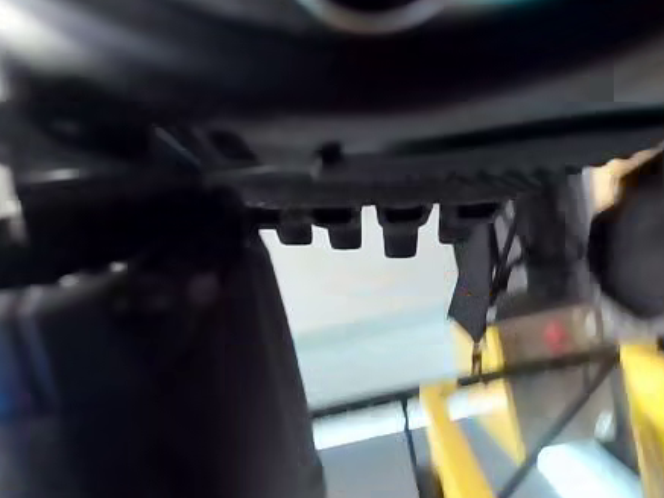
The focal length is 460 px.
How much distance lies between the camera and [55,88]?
50 millimetres

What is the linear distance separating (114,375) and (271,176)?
0.030m

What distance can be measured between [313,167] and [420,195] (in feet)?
0.067

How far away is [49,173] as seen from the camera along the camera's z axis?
0.053 metres

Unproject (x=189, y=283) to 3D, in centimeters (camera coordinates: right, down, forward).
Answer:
(-1.5, 0.4, 4.9)

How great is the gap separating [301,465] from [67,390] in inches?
1.45

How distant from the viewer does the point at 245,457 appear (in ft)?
0.183

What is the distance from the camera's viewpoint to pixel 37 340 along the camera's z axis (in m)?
0.041

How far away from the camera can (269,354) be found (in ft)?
0.198

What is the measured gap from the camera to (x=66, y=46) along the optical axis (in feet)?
0.155

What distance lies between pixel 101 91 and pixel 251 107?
0.052 ft

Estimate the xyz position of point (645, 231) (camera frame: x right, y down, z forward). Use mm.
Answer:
(262, -14, 386)

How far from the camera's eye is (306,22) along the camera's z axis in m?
0.047

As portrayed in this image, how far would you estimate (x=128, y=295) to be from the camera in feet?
0.145

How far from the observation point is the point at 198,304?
0.163 ft

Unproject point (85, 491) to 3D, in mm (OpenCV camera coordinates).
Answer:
(-25, 25, 45)

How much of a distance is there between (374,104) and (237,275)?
0.082 feet

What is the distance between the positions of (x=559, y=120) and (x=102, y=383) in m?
0.057
